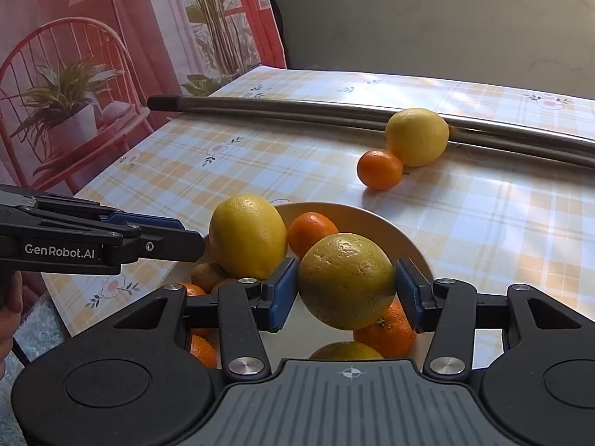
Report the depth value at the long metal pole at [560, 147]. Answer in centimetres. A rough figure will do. 28 centimetres.
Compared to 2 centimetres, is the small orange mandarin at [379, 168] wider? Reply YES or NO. YES.
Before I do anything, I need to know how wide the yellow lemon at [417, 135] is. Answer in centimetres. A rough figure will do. 6 centimetres.
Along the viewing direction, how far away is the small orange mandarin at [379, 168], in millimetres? 294 millimetres.
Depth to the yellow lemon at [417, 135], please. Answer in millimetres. 299 millimetres.
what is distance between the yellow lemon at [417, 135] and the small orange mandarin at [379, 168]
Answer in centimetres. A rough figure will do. 5 centimetres.
